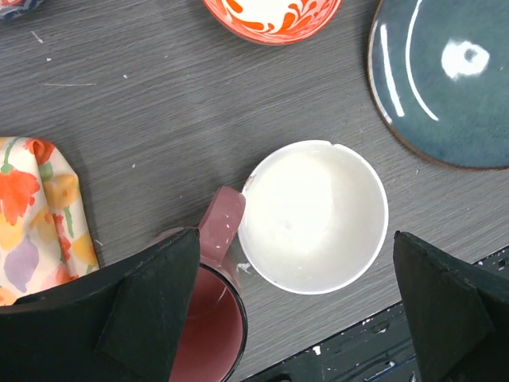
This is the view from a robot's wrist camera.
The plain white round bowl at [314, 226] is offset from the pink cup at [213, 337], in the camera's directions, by 2.9 inches to the right, 2.8 inches up and 2.8 inches forward.
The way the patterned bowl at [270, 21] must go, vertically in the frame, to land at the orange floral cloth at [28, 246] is down.
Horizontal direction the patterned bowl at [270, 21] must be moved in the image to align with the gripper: right.
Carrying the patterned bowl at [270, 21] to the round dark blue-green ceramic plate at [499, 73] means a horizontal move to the right in the frame.
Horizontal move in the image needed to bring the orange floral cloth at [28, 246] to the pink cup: right.
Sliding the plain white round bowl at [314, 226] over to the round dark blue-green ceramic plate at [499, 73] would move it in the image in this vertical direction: up.
